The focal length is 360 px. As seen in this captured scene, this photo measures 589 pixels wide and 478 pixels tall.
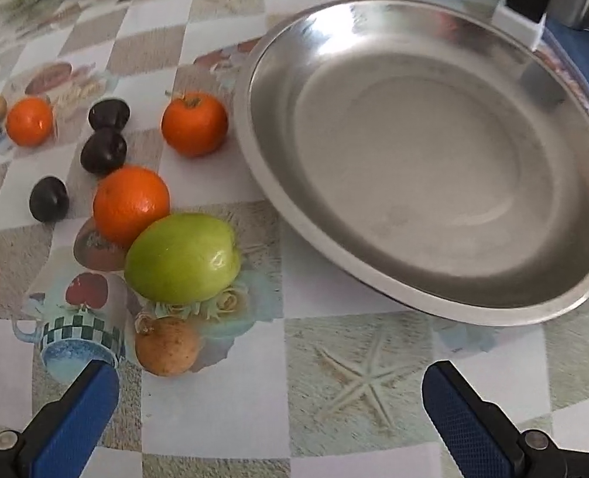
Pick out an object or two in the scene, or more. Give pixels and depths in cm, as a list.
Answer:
- green apple (182, 258): 13.6 cm
- brown fruit (168, 346): 13.1 cm
- large steel plate (434, 268): 16.6 cm

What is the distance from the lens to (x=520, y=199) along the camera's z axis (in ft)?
0.60

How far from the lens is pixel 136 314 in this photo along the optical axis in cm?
15.8

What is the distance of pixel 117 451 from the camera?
12.9cm

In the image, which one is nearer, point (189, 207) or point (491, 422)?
point (491, 422)

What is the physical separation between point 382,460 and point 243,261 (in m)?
0.11

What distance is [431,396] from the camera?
100 millimetres

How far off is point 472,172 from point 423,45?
11.6 centimetres

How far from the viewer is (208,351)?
15.1cm

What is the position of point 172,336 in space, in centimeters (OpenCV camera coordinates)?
(-4.8, 3.8, 13.3)

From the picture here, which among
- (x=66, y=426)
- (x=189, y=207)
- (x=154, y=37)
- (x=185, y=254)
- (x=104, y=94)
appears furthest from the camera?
(x=154, y=37)

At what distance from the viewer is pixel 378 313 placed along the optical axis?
158 mm

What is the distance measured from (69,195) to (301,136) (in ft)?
0.47

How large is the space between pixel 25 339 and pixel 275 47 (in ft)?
0.73

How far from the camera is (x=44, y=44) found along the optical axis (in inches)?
10.71

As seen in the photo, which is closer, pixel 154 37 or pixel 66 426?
pixel 66 426

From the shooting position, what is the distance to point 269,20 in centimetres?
25.6

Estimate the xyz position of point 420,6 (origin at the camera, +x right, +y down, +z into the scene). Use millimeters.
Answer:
(97, -176, 218)
